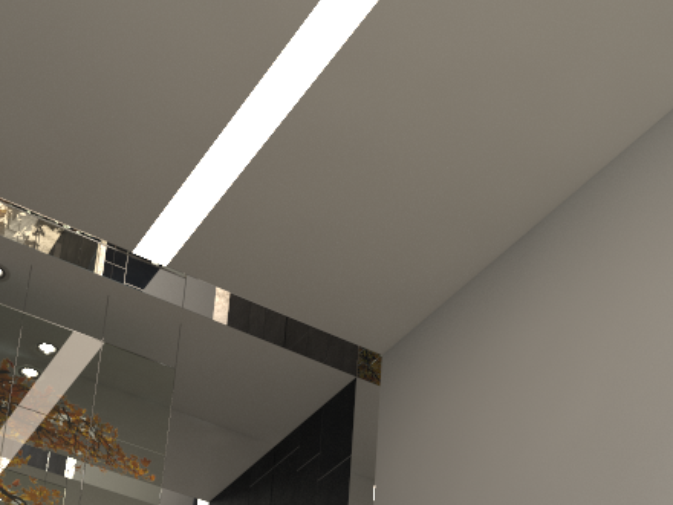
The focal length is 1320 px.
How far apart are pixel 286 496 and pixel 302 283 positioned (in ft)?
5.53

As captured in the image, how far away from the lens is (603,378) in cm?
611

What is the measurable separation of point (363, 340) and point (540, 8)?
257 cm

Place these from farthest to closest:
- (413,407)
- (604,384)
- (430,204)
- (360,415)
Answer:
(360,415), (413,407), (430,204), (604,384)

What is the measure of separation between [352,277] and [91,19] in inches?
79.8

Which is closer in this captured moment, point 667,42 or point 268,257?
point 667,42

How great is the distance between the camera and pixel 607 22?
6.15m

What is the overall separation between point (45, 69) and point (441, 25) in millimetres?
1813

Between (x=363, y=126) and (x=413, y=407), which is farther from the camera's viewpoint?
(x=413, y=407)

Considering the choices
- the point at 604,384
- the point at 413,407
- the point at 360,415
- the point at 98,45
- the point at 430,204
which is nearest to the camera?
the point at 604,384

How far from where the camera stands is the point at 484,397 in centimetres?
697

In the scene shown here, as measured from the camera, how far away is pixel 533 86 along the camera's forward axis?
6.46m

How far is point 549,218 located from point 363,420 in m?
1.79

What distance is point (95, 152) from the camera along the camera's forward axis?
7009mm

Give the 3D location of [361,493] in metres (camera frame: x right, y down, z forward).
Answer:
(0.14, 1.36, 7.78)

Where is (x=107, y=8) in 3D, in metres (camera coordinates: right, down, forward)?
(-0.97, -0.98, 6.31)

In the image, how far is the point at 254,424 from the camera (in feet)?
29.4

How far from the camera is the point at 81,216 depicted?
7399mm

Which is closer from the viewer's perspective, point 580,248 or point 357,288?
point 580,248

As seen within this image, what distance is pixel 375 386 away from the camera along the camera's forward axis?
813cm

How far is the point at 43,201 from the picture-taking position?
7326 millimetres

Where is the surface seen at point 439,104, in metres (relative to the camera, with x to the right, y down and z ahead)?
(0.48, -0.64, 6.59)

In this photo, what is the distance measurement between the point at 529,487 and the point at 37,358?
285 centimetres
